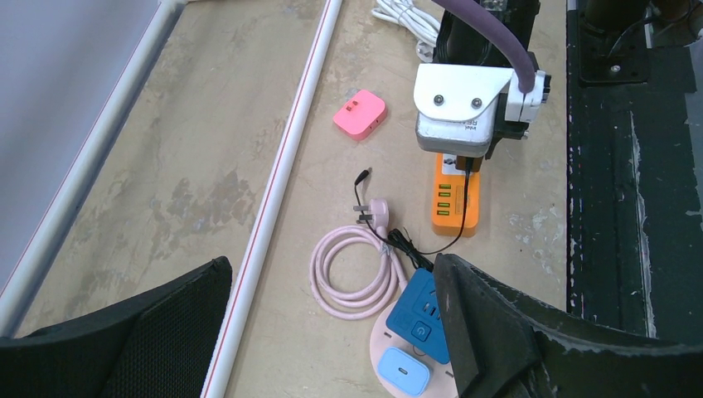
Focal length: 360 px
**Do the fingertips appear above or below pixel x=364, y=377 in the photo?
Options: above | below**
above

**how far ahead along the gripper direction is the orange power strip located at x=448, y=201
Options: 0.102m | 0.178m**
0.178m

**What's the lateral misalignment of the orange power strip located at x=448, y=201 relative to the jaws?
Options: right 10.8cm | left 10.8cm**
right 10.8cm

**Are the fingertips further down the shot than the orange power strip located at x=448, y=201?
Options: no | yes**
yes

